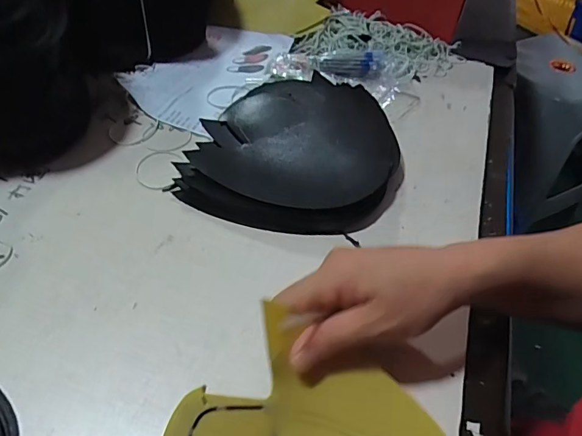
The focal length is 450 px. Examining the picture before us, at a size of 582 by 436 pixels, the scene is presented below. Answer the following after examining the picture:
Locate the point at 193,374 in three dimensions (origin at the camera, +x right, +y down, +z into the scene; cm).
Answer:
(-6.9, 11.1, 32.1)

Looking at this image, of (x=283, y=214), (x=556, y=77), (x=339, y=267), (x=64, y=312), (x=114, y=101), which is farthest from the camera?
(x=556, y=77)

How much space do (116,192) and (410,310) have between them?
301 mm

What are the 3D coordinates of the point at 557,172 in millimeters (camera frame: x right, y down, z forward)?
(692, -119, 1173)

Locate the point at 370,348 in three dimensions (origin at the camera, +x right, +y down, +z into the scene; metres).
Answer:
(0.049, 0.081, 0.281)

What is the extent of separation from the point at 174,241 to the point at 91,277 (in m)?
0.072

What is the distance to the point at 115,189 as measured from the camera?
1.433 ft

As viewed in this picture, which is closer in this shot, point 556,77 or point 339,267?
point 339,267

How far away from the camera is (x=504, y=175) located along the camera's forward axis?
468mm

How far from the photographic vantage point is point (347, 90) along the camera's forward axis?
51.8cm

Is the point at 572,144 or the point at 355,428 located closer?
the point at 355,428

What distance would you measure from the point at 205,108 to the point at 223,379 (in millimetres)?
312

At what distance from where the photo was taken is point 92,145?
470 millimetres

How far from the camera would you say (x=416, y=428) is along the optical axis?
287mm

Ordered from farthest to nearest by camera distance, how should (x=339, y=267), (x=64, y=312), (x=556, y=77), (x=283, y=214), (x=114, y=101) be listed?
(x=556, y=77) > (x=114, y=101) > (x=283, y=214) > (x=64, y=312) > (x=339, y=267)

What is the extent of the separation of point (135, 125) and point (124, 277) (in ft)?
0.668

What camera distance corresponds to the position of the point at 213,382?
0.316m

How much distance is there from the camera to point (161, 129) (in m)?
0.500

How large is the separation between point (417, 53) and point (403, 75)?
0.052 metres

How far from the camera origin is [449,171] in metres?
0.456

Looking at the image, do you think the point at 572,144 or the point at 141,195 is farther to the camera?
the point at 572,144

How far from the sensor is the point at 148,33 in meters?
0.549

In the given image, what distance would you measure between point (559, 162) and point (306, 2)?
87.4 centimetres
